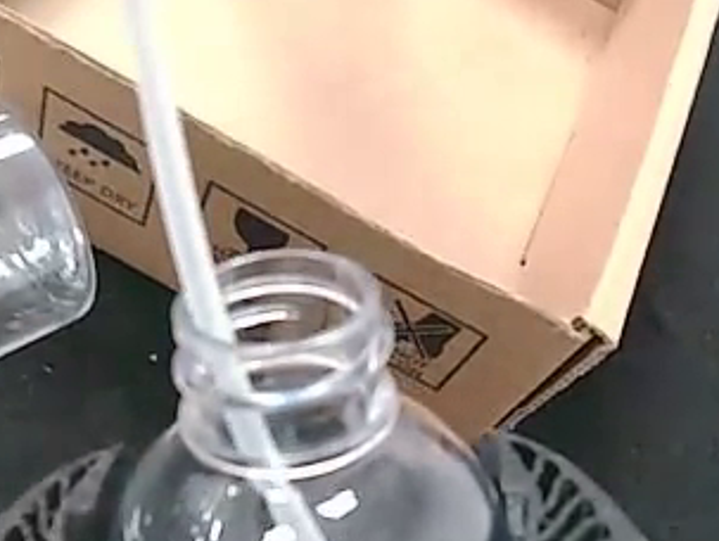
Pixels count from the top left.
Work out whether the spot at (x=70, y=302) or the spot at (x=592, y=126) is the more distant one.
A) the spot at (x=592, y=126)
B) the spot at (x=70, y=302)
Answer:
A
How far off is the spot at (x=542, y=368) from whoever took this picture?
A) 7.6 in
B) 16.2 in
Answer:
A
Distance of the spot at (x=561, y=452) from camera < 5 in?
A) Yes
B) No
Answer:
B
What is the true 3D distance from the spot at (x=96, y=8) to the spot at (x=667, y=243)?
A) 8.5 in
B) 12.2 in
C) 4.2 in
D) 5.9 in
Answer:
D
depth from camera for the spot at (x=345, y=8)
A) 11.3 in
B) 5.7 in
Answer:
A
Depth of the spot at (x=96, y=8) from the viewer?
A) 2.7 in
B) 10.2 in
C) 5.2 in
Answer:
B
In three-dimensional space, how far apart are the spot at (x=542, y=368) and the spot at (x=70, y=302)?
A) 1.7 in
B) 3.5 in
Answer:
B
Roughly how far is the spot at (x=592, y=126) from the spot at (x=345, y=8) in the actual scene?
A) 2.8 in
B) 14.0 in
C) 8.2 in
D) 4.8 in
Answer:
A
